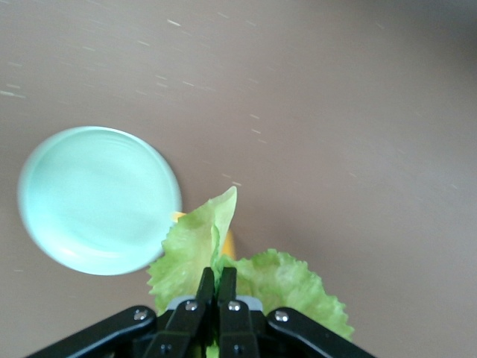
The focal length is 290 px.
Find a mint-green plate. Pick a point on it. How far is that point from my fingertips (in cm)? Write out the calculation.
Where the fingertips would meet: at (221, 285), depth ≈ 16.4 cm
Mint-green plate: at (100, 194), depth ≈ 38.9 cm
Forward = object depth - fingertip depth = 38.9 - 16.4 = 22.5 cm
Right of the fingertips ≈ -17.9 cm
Down from the fingertips ≈ -4.1 cm
Total distance = √(forward² + right² + down²) = √(22.5² + (-17.9)² + (-4.1)²) = 29.0 cm
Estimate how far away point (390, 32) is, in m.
0.382
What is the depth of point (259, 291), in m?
0.156
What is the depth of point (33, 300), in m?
0.417
